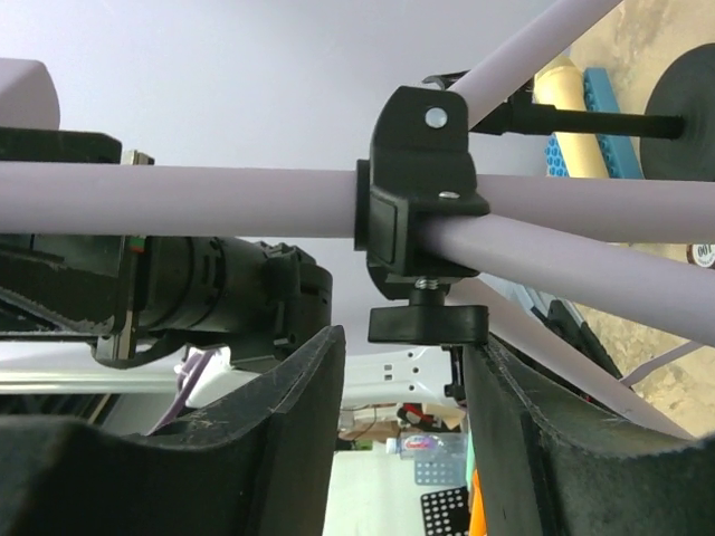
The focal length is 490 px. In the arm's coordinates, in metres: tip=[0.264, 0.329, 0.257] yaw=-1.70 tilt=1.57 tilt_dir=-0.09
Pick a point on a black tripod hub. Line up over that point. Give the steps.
Black tripod hub: pixel (420, 189)
Where the gripper would land: right of the image
Error right in the image ≈ 0.056 m, after correcting for the viewing angle (in raw pixels, the point is left of the landing spot)
Error up in the image ≈ 0.013 m
Image right, in the arm's axes = (cos(yaw), sin(yaw)) = (cos(-1.70), sin(-1.70)) = (-0.129, -0.992)
Image up, in the arm's axes = (-sin(yaw), cos(yaw)) = (0.992, -0.129)
Move = error right · image right + error up · image up = 0.056 · (-0.129, -0.992) + 0.013 · (0.992, -0.129) = (0.006, -0.057) m
New position = tip + move = (0.264, 0.329) + (0.006, -0.057) = (0.270, 0.272) m
Length of the move = √(0.006² + (-0.057)²) = 0.057 m
Lined up before moving (within 0.02 m)? 0.057 ≥ 0.02, so no
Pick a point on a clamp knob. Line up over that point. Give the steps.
Clamp knob: pixel (428, 325)
Where the gripper would land: right of the image
Error right in the image ≈ 0.028 m, after correcting for the viewing angle (in raw pixels, the point is left of the landing spot)
Error up in the image ≈ -0.006 m
Image right, in the arm's axes = (cos(yaw), sin(yaw)) = (cos(-1.70), sin(-1.70)) = (-0.129, -0.992)
Image up, in the arm's axes = (-sin(yaw), cos(yaw)) = (0.992, -0.129)
Move = error right · image right + error up · image up = 0.028 · (-0.129, -0.992) + (-0.006) · (0.992, -0.129) = (-0.010, -0.027) m
New position = tip + move = (0.264, 0.329) + (-0.010, -0.027) = (0.254, 0.302) m
Length of the move = √((-0.010)² + (-0.027)²) = 0.029 m
Lined up before moving (within 0.02 m)? 0.029 ≥ 0.02, so no
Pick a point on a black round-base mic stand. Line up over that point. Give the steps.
Black round-base mic stand: pixel (705, 111)
Where the gripper would land: right of the image
Error right in the image ≈ -0.028 m
Error up in the image ≈ 0.222 m
Image right, in the arm's axes = (cos(yaw), sin(yaw)) = (cos(-1.70), sin(-1.70)) = (-0.129, -0.992)
Image up, in the arm's axes = (-sin(yaw), cos(yaw)) = (0.992, -0.129)
Move = error right · image right + error up · image up = -0.028 · (-0.129, -0.992) + 0.222 · (0.992, -0.129) = (0.224, -0.001) m
New position = tip + move = (0.264, 0.329) + (0.224, -0.001) = (0.488, 0.328) m
Length of the move = √(0.224² + (-0.001)²) = 0.224 m
Lined up before moving (within 0.02 m)? 0.224 ≥ 0.02, so no
